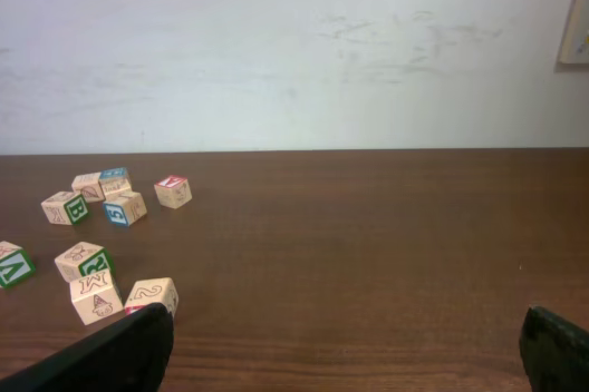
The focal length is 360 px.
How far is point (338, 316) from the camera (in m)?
0.313
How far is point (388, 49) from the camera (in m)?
0.552
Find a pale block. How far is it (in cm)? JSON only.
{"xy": [96, 299], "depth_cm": 30.4}
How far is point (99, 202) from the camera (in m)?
0.493
